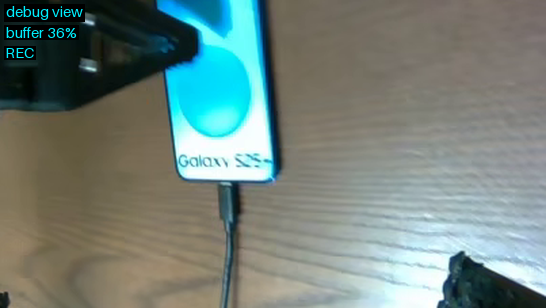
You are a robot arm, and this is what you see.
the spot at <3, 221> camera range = 0.470 metres
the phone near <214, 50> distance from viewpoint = 0.259 metres
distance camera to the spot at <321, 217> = 0.250 metres
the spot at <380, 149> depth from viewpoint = 0.226 metres
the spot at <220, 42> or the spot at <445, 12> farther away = the spot at <220, 42>
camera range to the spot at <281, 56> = 0.246 metres
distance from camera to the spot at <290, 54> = 0.242 metres
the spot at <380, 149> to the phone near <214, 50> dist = 0.110 metres
